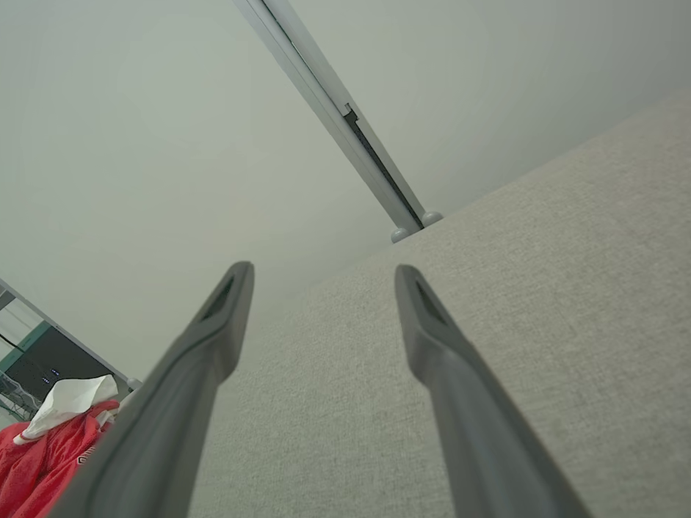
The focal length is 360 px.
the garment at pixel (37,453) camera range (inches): 16.9
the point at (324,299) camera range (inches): 17.1
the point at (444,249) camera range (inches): 14.1
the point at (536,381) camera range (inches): 7.9
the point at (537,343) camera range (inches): 8.6
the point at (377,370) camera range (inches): 11.0
